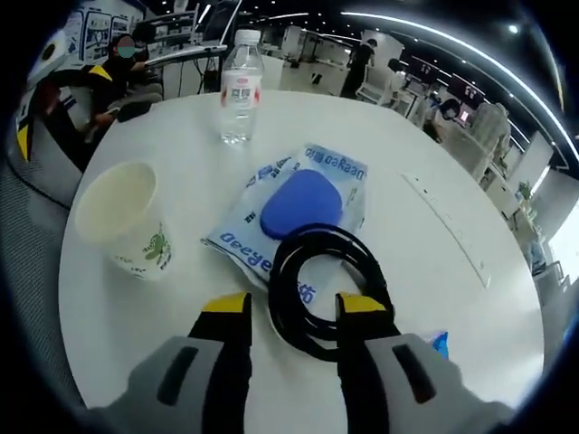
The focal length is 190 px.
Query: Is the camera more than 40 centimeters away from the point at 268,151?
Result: No
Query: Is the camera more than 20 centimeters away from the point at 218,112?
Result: Yes
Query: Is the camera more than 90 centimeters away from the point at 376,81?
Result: Yes
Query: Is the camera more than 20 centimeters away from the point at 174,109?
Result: Yes
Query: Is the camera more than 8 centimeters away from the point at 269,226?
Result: Yes
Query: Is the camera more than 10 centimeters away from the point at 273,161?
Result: Yes
